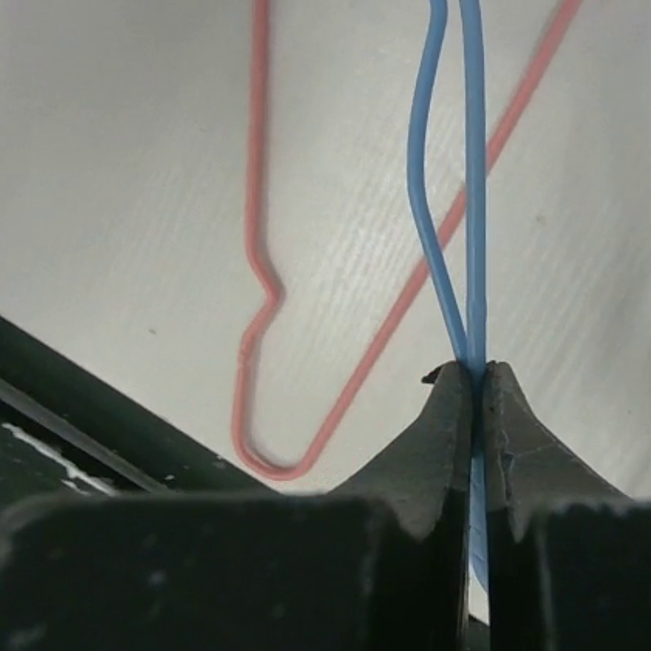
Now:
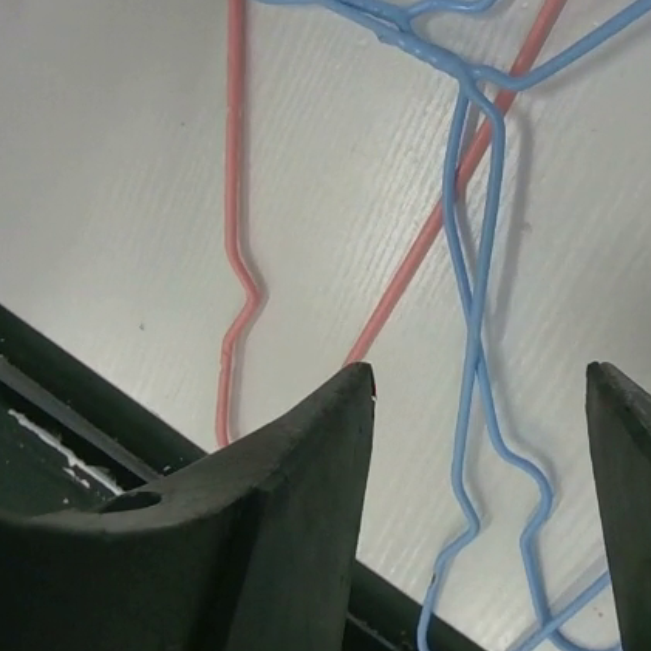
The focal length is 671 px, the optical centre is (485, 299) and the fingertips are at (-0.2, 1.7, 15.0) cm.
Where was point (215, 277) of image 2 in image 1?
[232, 279]
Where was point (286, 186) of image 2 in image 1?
[307, 186]
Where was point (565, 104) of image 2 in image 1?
[574, 108]
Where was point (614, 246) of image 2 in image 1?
[623, 234]
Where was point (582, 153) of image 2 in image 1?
[591, 152]
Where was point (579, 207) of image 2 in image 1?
[589, 201]
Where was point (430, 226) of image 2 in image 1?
[450, 221]
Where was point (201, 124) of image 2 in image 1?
[220, 130]
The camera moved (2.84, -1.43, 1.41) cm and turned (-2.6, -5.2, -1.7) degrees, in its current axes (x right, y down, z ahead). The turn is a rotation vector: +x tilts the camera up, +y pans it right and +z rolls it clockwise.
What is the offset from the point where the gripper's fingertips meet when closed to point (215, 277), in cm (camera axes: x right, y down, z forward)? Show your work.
Same point in image 1: (232, 279)
Lens distortion: small
Corrected for the turn = (232, 279) rotated by (2.6, 5.2, 1.7) degrees = (300, 243)
Disparity in x = 300 - 215 = 85 px
Pixels from centre = 300 - 485 = -185 px
Depth = (focal length * move right - pixels from centre * move ahead) / disparity = (671 * 2.84 - (-185) * 1.41) / 85 = (1905.64 - (-260.85)) / 85 = 2166.49 / 85 = 25.5 cm
Right of the camera = (x - centre x) * depth / focal length = (215 - 485) * 25.5 / 671 = -10.3 cm
Down from the camera = (y - centre y) * depth / focal length = (277 - 299) * 25.5 / 671 = -0.8 cm
From the fingertips = (right, down, depth) - fingertips = (-10.3, -0.8, 25.5) - (-0.2, 1.7, 15.0) = (-10.1, -2.5, 10.5) cm
Between the fingers? no
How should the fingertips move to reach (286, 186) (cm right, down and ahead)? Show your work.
Same point in image 1: (307, 186)
Lens distortion: small
Corrected for the turn = (307, 186) rotated by (2.6, 5.2, 1.7) degrees = (373, 153)
Disparity in x = 373 - 286 = 87 px
Pixels from centre = 373 - 485 = -112 px
Depth = (focal length * move right - pixels from centre * move ahead) / disparity = (671 * 2.84 - (-112) * 1.41) / 87 = (1905.64 - (-157.92)) / 87 = 2063.56 / 87 = 23.7 cm
Right of the camera = (x - centre x) * depth / focal length = (286 - 485) * 23.7 / 671 = -7.0 cm
Down from the camera = (y - centre y) * depth / focal length = (186 - 299) * 23.7 / 671 = -4.0 cm
From the fingertips = (right, down, depth) - fingertips = (-7.0, -4.0, 23.7) - (-0.2, 1.7, 15.0) = (-6.8, -5.7, 8.7) cm
Between the fingers? no
